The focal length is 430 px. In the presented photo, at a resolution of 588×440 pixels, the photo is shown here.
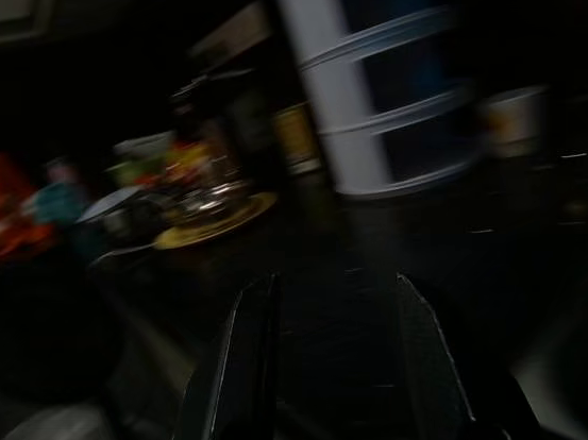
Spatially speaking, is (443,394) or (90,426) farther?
(90,426)

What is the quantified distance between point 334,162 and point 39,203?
3.522ft

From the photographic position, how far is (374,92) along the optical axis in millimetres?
530

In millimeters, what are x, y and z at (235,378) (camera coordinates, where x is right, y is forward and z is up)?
(-10, 71, -26)

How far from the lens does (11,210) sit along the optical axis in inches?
51.17

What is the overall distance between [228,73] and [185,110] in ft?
0.37

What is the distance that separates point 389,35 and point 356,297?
330 millimetres

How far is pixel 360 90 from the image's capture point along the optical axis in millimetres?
529

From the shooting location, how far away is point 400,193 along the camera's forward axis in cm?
57.7

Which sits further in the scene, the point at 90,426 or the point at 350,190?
the point at 90,426

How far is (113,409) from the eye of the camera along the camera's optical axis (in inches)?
39.80

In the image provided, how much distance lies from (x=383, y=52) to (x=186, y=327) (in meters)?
0.38

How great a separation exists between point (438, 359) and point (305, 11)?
0.54 m

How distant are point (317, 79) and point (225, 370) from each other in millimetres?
548

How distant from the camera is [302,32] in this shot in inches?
22.07

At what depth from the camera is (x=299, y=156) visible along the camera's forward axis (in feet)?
2.95

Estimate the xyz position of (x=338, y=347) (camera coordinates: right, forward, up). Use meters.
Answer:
(0.033, 0.320, -0.095)

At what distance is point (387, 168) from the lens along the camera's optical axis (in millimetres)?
567

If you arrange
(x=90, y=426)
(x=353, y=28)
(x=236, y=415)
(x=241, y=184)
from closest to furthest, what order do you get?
1. (x=236, y=415)
2. (x=353, y=28)
3. (x=241, y=184)
4. (x=90, y=426)

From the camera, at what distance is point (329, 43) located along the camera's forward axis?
53.3 centimetres

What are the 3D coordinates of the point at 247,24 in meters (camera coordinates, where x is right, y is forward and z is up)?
(-0.114, 1.050, 0.472)

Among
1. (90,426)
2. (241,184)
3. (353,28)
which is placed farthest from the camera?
(90,426)

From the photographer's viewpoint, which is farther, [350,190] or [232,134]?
[232,134]
